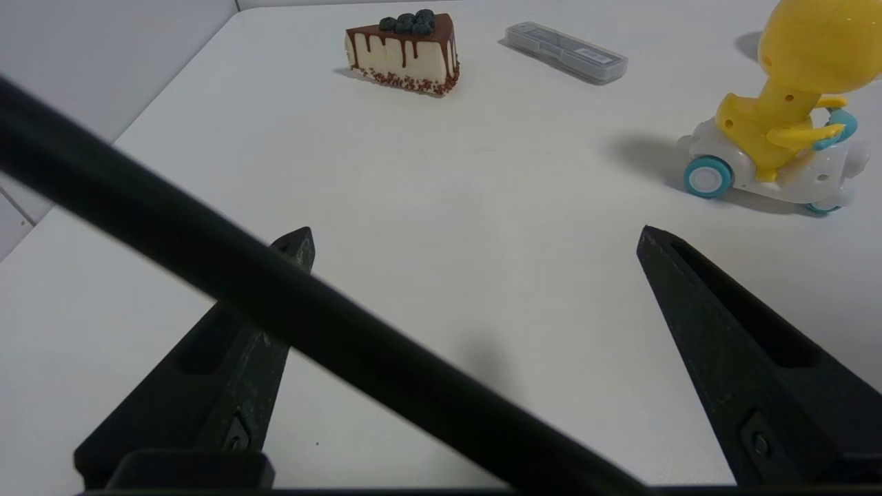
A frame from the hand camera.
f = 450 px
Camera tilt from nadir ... 45 degrees
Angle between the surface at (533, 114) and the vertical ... 90 degrees
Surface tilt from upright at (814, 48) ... 13 degrees
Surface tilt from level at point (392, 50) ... 89 degrees
